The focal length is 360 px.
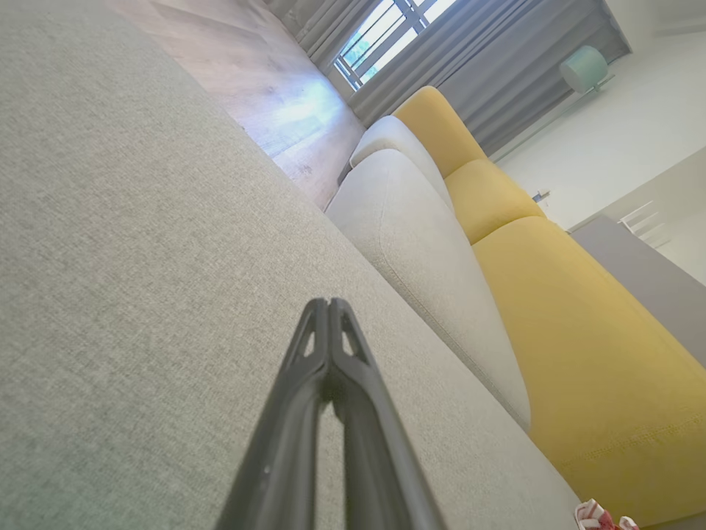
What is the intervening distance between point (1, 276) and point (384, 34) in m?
3.864

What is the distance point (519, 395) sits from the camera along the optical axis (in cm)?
76.3

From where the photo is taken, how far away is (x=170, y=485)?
12.3cm

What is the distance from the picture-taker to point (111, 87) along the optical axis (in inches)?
9.10

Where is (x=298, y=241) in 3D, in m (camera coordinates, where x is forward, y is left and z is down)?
(0.299, 0.046, -0.020)

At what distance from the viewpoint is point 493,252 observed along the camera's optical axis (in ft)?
5.049

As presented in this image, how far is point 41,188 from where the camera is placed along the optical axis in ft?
0.484

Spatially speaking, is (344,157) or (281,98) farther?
(344,157)

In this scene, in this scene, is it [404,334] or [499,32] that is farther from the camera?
[499,32]

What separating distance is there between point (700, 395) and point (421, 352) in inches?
27.24

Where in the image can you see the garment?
[598,516]

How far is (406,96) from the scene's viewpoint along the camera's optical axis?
3382 mm

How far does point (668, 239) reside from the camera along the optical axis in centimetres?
174.2

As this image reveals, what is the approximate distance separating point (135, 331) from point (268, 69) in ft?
7.177

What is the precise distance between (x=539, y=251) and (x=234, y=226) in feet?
4.389

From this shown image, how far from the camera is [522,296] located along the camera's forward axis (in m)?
1.200

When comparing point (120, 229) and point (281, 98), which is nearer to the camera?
point (120, 229)

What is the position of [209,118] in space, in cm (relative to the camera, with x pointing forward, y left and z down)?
(32.5, 13.1, -13.5)
